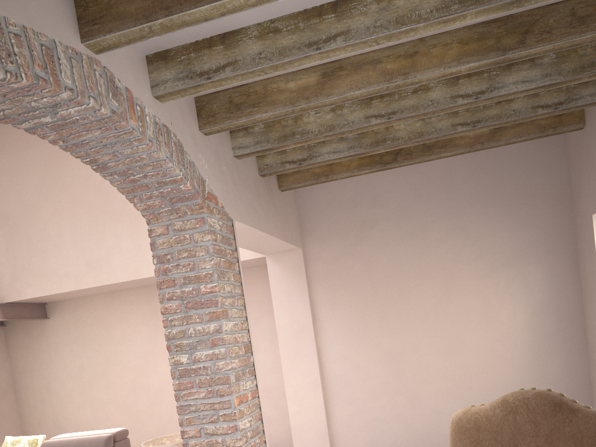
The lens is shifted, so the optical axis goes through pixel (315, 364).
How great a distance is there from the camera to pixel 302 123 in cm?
353

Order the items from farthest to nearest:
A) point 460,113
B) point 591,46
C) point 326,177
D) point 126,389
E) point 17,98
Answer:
1. point 126,389
2. point 326,177
3. point 460,113
4. point 591,46
5. point 17,98

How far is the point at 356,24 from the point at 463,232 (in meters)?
2.91

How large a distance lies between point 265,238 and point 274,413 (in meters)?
2.52

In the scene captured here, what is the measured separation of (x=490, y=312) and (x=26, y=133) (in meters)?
5.42

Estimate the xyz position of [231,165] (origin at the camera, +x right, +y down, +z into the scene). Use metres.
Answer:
(-0.57, -1.37, 3.61)

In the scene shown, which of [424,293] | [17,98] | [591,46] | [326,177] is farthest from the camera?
[424,293]

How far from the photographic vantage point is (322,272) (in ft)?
17.5

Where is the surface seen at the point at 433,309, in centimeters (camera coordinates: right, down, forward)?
(114, -53, 513)

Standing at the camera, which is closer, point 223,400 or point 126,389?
point 223,400

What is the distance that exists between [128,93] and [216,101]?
0.80 meters

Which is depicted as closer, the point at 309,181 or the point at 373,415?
the point at 309,181

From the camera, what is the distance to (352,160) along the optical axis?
4526 millimetres

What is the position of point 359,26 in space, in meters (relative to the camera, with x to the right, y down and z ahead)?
(0.20, -1.51, 2.36)

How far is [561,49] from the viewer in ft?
8.99

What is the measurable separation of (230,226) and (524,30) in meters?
1.97

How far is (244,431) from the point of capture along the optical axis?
3284 mm

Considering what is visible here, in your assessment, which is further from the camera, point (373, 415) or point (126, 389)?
point (126, 389)

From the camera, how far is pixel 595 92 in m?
3.59

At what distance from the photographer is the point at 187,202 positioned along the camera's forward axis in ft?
10.1

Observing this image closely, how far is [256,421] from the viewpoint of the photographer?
351 cm

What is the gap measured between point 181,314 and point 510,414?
2.34 meters

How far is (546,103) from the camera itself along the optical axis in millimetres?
3666
